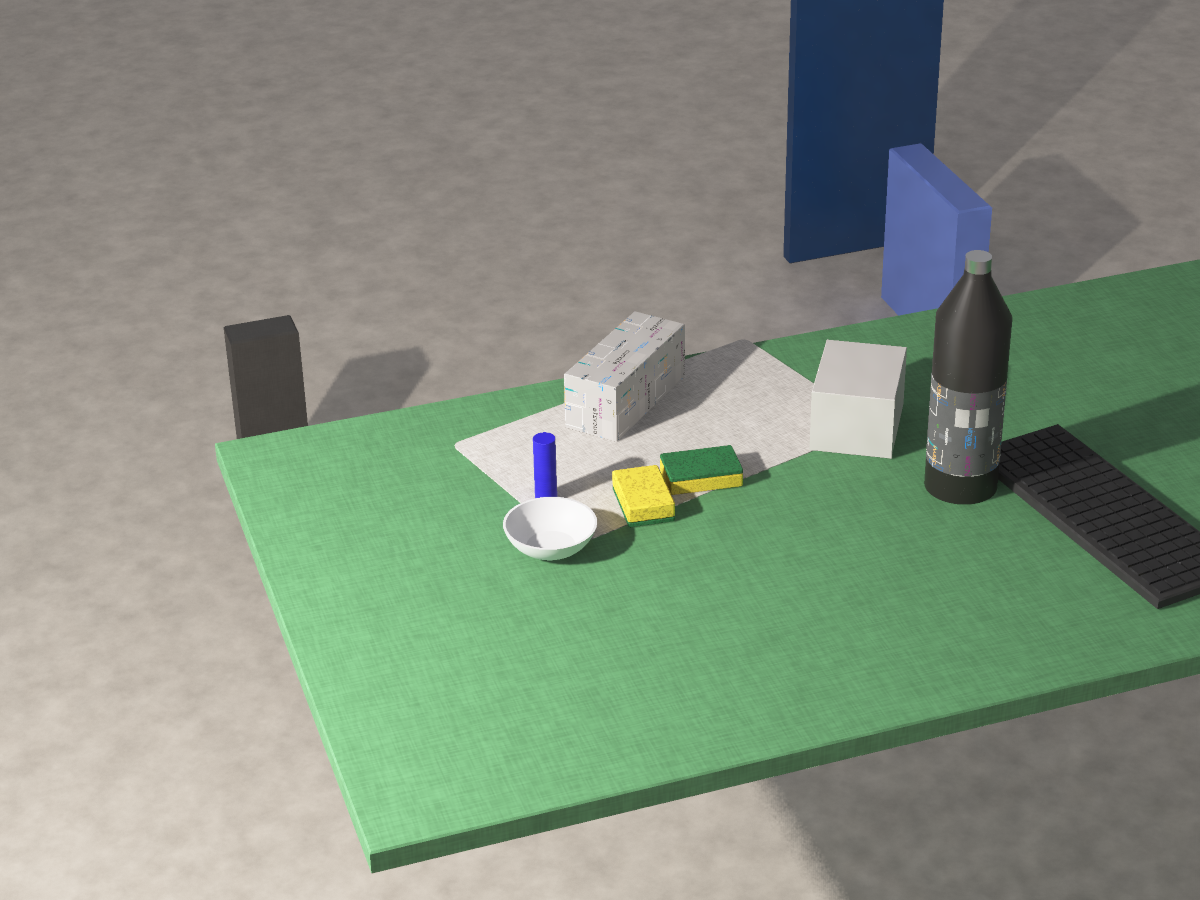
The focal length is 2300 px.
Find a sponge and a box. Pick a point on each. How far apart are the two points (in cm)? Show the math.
Sponge: pixel (643, 496), depth ~ 272.9 cm
Box: pixel (858, 399), depth ~ 280.5 cm
Gap across the image ~ 28.8 cm
Depth gap = 280.5 - 272.9 = 7.6 cm
Total distance = sqrt(gap across the image**2 + depth gap**2) = sqrt(28.8**2 + 7.6**2) = 29.8 cm
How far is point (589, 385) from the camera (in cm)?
286.0
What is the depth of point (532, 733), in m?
2.405
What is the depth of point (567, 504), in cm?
271.3
